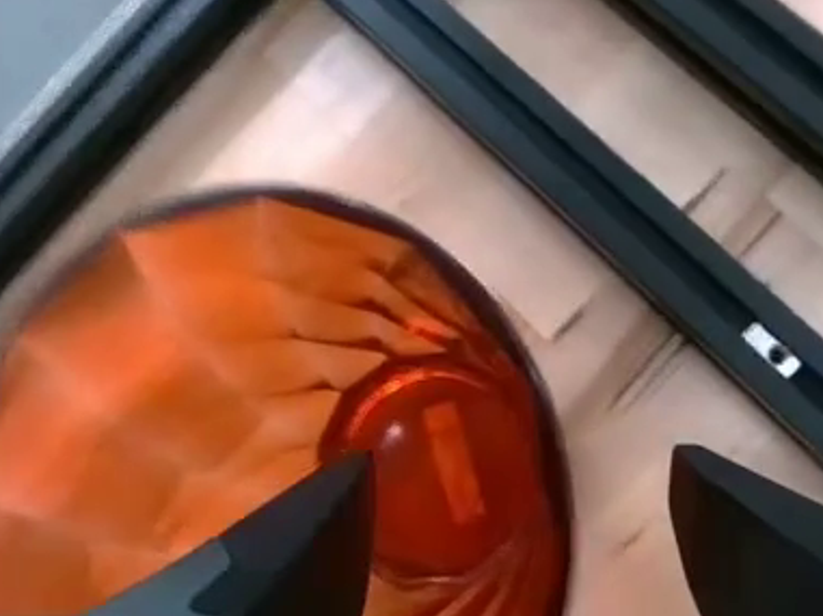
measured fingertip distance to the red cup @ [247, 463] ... 130 mm
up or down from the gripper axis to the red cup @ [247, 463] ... down
